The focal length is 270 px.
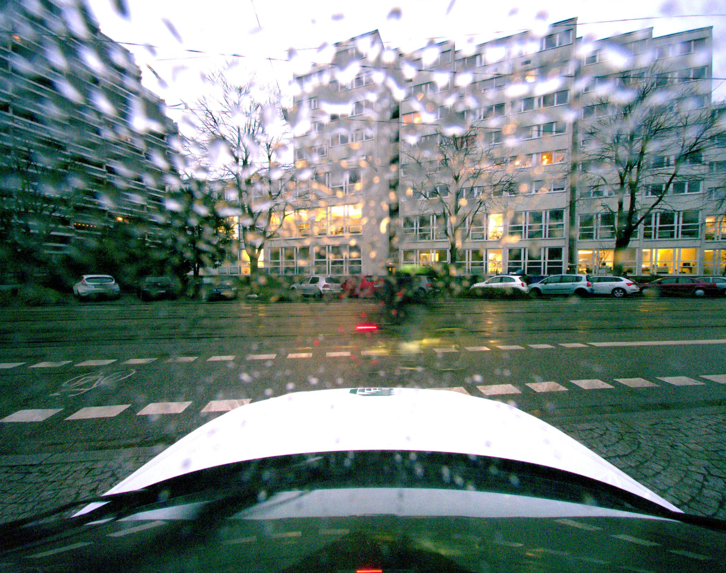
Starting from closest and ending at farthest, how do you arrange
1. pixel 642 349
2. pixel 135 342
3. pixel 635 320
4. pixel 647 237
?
pixel 642 349, pixel 135 342, pixel 635 320, pixel 647 237

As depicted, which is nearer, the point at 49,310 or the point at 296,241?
the point at 49,310

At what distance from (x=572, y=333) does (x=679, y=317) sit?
5.99m

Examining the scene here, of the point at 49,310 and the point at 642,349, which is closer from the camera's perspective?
the point at 642,349

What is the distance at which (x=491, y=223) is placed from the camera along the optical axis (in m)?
32.5

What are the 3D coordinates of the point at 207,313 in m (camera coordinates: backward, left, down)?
(-10.20, 6.01, 1.07)

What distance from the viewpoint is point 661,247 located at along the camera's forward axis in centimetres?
2848

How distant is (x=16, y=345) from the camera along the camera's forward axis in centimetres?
578

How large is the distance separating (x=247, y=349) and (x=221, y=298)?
1125cm

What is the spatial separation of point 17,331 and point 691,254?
4843 cm

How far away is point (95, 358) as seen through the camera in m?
5.06

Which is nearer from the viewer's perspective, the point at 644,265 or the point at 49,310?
the point at 49,310

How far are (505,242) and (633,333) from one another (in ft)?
78.7

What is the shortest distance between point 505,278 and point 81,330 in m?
21.6

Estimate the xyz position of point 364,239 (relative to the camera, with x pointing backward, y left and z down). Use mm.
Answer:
(-24843, 345, -4122)

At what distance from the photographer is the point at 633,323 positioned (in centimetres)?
821

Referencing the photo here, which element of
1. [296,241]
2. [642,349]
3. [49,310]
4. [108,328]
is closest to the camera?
[642,349]

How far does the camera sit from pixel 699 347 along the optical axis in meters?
5.47

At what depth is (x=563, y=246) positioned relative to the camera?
2681 centimetres

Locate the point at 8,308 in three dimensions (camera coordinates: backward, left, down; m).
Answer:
(-12.63, 16.73, 1.09)

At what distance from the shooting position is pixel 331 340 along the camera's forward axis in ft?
20.2

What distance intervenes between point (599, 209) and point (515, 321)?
29.9 meters

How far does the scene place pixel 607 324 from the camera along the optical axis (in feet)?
25.9
